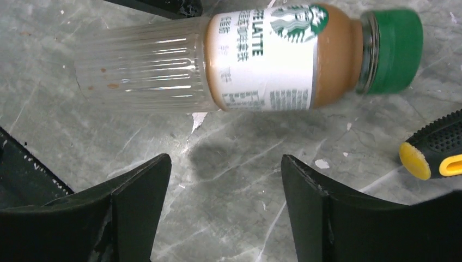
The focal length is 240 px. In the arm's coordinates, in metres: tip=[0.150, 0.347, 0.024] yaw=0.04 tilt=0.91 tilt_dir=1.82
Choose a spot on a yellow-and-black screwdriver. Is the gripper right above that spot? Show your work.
Yellow-and-black screwdriver: at (430, 151)
Spot straight below the gripper: (232, 157)
Error right in the image: about 0.105 m
Error up in the image: about 0.008 m
Image right, in the arm's axes = (cos(yaw), sin(yaw)) = (cos(0.04), sin(0.04)) = (0.999, 0.040)
Image up, in the arm's axes = (-sin(yaw), cos(yaw)) = (-0.040, 0.999)
Move = error right * image right + error up * image up = 0.105 * (0.999, 0.040) + 0.008 * (-0.040, 0.999) = (0.105, 0.012) m
Target = tip + move = (0.150, 0.347) + (0.105, 0.012) = (0.255, 0.359) m
Distance to move = sqrt(0.105^2 + 0.012^2) = 0.106 m
Lined up (within 0.02 m)? 0.106 >= 0.02, so no
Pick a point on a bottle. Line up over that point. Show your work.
Bottle: at (276, 58)
Spot straight below the gripper: (232, 157)
Error right in the image: about 0.036 m
Error up in the image: about 0.049 m
Image right, in the arm's axes = (cos(yaw), sin(yaw)) = (cos(0.04), sin(0.04)) = (0.999, 0.040)
Image up, in the arm's axes = (-sin(yaw), cos(yaw)) = (-0.040, 0.999)
Move = error right * image right + error up * image up = 0.036 * (0.999, 0.040) + 0.049 * (-0.040, 0.999) = (0.034, 0.050) m
Target = tip + move = (0.150, 0.347) + (0.034, 0.050) = (0.184, 0.397) m
Distance to move = sqrt(0.034^2 + 0.050^2) = 0.060 m
Lined up before the move (within 0.02 m)? 0.060 >= 0.02, so no
